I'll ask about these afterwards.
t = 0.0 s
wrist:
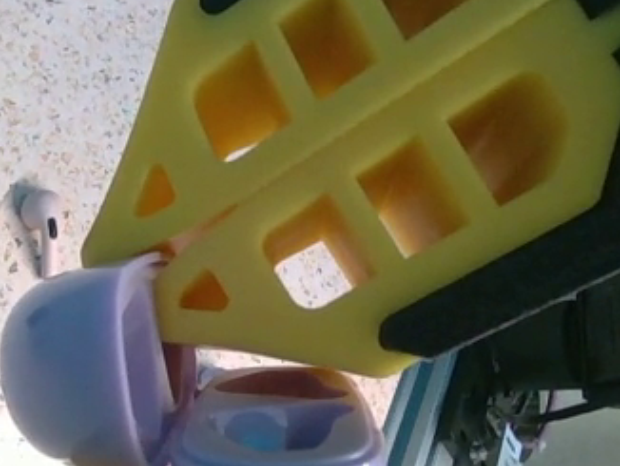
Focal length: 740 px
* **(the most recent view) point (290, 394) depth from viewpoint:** 0.084 m
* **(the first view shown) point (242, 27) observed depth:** 0.082 m
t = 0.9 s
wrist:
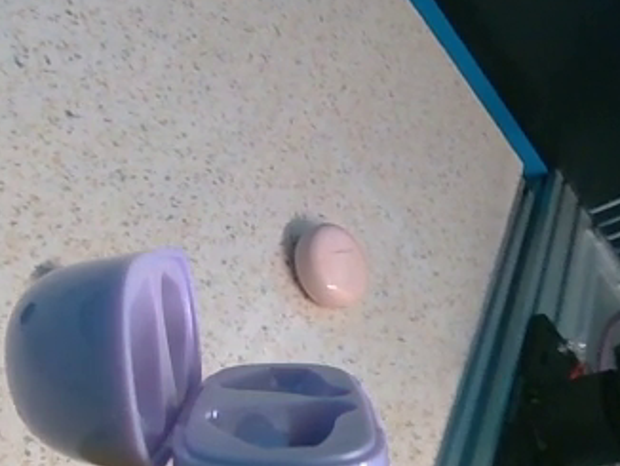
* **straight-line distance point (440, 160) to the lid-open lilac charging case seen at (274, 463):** 0.540 m
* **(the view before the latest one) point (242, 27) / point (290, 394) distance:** 0.042 m
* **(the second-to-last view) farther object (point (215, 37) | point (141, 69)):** point (141, 69)
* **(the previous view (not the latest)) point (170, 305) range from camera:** 0.084 m
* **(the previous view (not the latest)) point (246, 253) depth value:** 0.082 m
